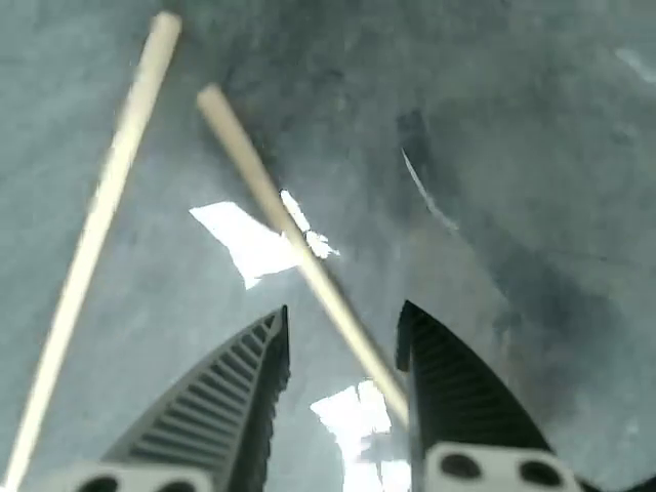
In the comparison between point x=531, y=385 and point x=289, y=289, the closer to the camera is point x=289, y=289.
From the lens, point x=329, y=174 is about 5.3 inches away.
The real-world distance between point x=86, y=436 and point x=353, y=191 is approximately 5.5 inches.
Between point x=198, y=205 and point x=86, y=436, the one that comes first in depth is point x=198, y=205.
